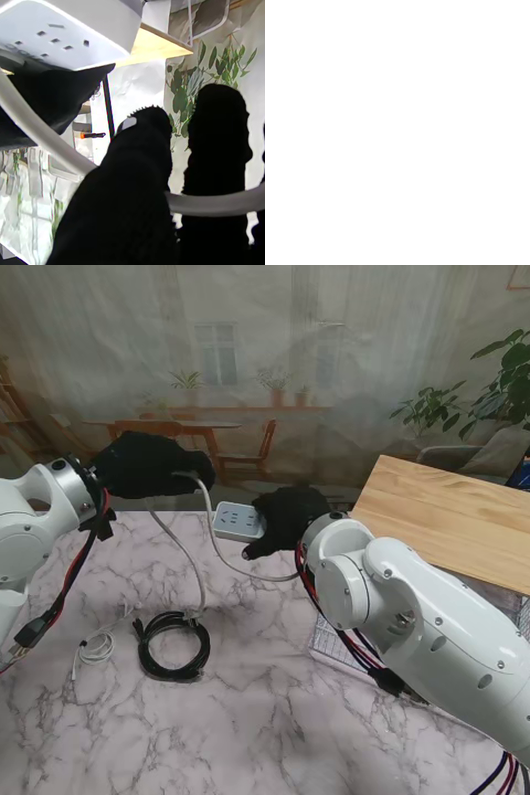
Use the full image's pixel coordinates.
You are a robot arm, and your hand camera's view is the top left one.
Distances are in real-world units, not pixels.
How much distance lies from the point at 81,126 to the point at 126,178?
1606 millimetres

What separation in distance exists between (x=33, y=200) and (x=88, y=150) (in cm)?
83.8

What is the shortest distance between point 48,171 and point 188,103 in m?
1.308

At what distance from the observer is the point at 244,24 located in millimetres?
769

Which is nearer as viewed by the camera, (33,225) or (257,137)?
(257,137)

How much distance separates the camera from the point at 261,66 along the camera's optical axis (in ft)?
2.288

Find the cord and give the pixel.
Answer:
(250, 198)

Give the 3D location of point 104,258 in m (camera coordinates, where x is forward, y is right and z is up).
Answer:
(0.063, -0.005, -0.023)

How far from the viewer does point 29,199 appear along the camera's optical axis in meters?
2.318

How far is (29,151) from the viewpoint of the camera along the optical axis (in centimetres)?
234.2

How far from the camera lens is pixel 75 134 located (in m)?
1.701

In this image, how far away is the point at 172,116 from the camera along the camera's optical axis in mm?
1018

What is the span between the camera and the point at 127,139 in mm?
93

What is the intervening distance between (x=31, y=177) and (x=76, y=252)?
2337mm

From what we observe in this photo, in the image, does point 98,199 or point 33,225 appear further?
point 33,225

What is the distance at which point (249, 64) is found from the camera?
73.2cm

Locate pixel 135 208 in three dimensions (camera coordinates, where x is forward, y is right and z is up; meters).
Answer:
(0.070, 0.001, -0.016)
